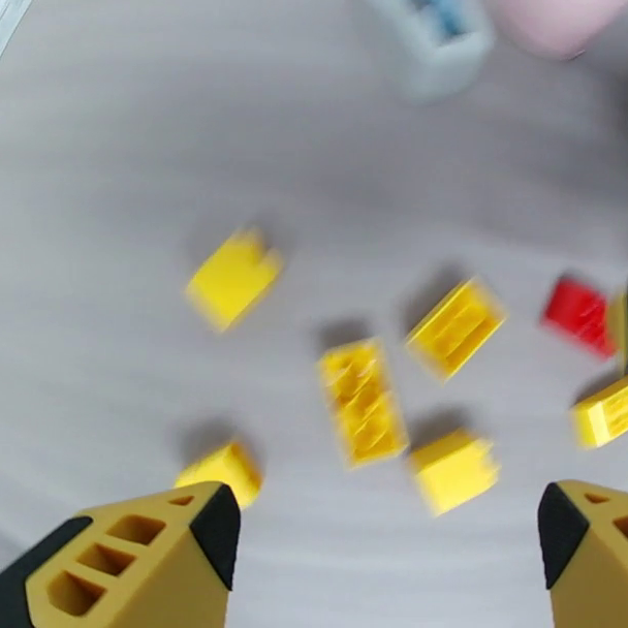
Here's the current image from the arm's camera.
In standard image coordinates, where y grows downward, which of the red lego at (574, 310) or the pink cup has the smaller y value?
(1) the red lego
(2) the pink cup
2
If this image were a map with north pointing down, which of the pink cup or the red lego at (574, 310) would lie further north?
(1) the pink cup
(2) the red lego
2
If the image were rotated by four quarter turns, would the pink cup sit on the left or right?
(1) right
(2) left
1
